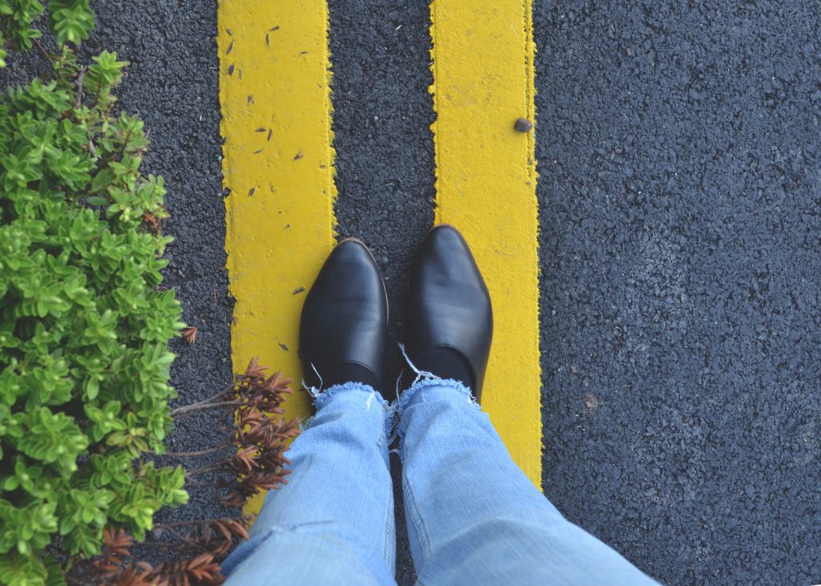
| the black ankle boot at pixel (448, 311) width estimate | 8.6cm. |
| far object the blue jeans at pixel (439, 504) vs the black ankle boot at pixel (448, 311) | The black ankle boot. |
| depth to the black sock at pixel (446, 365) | 82.8cm. |
